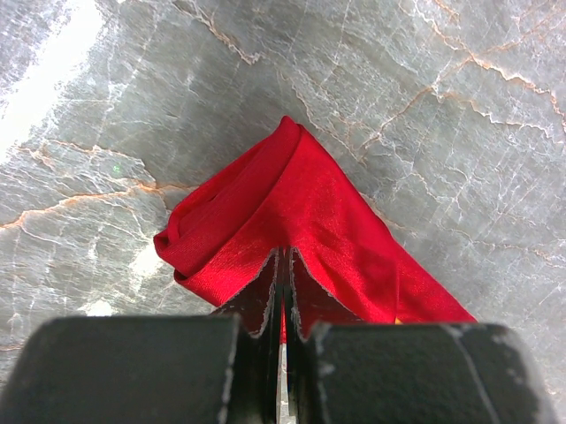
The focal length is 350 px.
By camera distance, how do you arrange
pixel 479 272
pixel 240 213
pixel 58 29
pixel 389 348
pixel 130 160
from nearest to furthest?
pixel 389 348, pixel 58 29, pixel 130 160, pixel 240 213, pixel 479 272

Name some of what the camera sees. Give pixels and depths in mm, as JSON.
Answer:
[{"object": "napkin", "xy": [301, 203], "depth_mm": 165}]

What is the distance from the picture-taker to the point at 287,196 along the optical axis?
0.161 meters

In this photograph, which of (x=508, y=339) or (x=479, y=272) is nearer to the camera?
(x=508, y=339)

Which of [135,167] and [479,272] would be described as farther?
[479,272]

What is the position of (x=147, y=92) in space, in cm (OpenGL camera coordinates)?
(-5.2, 4.5, -12.8)

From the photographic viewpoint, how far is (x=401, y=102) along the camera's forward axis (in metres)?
0.164

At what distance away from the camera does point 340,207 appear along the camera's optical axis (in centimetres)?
17.3

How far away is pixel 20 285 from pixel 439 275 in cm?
23.3

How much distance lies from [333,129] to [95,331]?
141 millimetres

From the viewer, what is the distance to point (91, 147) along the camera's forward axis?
0.130 m

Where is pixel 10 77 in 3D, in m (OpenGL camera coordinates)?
(-0.092, 0.045, -0.113)

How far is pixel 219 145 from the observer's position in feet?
0.477

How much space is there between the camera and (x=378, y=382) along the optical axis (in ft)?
0.099

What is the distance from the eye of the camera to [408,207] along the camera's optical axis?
195 mm

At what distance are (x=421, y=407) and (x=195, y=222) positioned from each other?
0.135m

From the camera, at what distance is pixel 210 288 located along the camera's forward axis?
0.547 ft

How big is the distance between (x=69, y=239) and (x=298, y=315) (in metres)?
0.114
